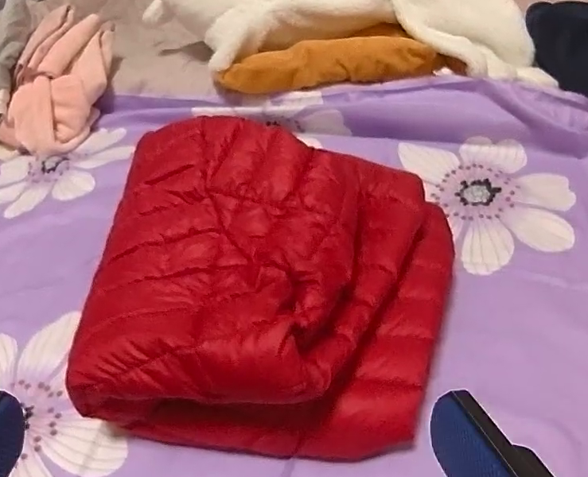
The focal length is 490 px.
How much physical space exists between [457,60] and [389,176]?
0.285 metres

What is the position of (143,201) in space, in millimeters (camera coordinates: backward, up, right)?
(-364, 29, -115)

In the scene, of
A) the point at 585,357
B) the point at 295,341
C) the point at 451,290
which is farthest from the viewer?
the point at 451,290

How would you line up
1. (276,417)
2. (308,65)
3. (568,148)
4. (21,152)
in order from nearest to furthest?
(276,417), (568,148), (308,65), (21,152)

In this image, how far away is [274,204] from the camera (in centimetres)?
33.5

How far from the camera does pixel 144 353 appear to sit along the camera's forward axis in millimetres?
262

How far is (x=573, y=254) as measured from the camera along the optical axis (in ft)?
1.425

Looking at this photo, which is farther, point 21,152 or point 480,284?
point 21,152

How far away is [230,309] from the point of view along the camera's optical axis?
10.74 inches

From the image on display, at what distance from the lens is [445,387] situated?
343 mm

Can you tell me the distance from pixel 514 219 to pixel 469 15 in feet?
1.013

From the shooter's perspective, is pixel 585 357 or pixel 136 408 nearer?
pixel 136 408

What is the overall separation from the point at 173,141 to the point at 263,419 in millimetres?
231

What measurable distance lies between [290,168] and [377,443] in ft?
0.643

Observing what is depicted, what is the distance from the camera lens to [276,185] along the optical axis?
339mm

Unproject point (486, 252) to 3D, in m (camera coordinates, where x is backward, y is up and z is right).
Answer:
(-0.451, -0.012, 0.187)

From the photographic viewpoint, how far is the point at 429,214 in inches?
16.40

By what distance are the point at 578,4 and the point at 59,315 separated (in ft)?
2.504

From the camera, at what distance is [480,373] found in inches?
13.71

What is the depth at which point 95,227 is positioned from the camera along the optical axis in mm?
553

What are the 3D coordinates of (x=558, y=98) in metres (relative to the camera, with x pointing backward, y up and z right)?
(-0.541, 0.177, 0.339)

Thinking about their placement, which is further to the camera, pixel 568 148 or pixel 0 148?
pixel 0 148

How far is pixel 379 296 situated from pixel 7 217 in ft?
1.743
